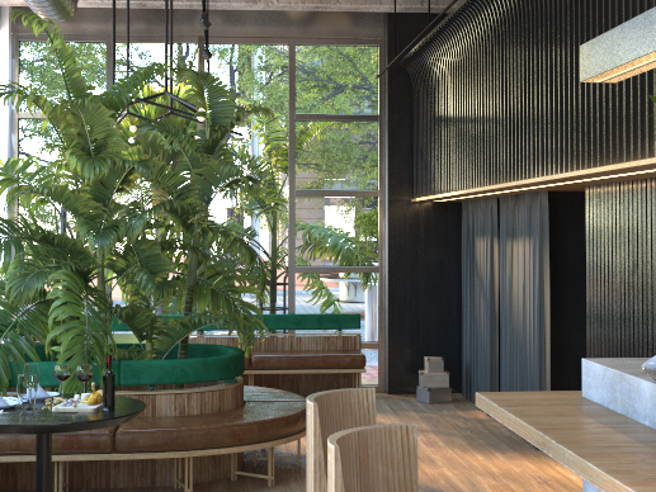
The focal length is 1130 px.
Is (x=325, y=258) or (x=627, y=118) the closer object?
(x=627, y=118)

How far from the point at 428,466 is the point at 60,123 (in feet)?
12.1

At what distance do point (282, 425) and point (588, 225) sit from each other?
8.27ft

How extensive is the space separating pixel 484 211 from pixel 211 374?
12.9ft

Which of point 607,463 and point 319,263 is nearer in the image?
point 607,463

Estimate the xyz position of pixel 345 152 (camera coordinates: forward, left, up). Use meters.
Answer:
(12.08, -0.19, 1.01)

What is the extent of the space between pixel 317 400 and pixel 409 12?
805 centimetres

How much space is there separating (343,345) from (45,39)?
449 centimetres

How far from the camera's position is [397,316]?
469 inches

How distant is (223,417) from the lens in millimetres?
7551

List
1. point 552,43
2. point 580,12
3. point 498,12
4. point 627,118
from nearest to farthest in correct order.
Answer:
1. point 627,118
2. point 580,12
3. point 552,43
4. point 498,12

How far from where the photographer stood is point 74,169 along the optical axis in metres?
8.42

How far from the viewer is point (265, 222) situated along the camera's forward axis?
39.4 feet

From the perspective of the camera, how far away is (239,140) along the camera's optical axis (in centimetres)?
1197

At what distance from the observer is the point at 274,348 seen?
467 inches

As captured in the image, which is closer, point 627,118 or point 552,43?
point 627,118

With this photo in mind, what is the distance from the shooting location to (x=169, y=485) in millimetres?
7644

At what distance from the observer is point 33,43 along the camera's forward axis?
1176 cm

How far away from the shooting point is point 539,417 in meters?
4.02

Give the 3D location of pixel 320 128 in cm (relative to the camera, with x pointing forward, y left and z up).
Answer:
(1205, 8, 126)

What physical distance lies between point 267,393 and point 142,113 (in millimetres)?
4355

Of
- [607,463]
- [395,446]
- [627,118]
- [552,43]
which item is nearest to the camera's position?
[607,463]

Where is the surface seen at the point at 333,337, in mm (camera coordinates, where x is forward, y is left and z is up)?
(11914, -54, -964)
